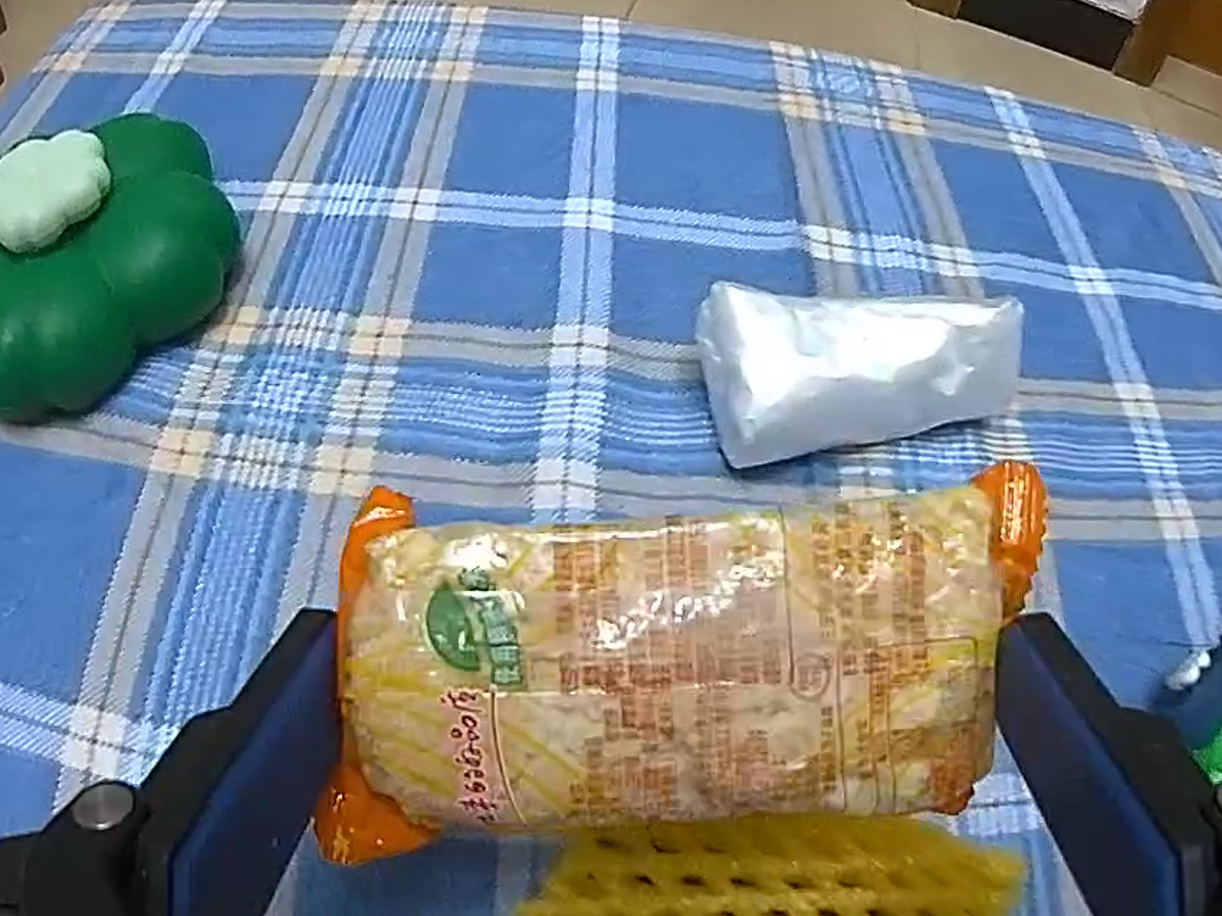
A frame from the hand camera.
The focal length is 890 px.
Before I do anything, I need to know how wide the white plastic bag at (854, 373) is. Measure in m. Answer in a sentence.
The width of the white plastic bag at (854, 373) is 0.032 m.
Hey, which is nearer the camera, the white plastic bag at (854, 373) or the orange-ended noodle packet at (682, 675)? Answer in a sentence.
Of the white plastic bag at (854, 373) and the orange-ended noodle packet at (682, 675), the camera is closer to the orange-ended noodle packet.
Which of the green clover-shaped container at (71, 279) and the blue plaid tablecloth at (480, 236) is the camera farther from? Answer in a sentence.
As for the green clover-shaped container at (71, 279) and the blue plaid tablecloth at (480, 236), the farther away is the blue plaid tablecloth.
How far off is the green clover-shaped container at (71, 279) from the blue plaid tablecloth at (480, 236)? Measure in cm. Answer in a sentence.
The distance of the blue plaid tablecloth at (480, 236) from the green clover-shaped container at (71, 279) is about 10.6 cm.
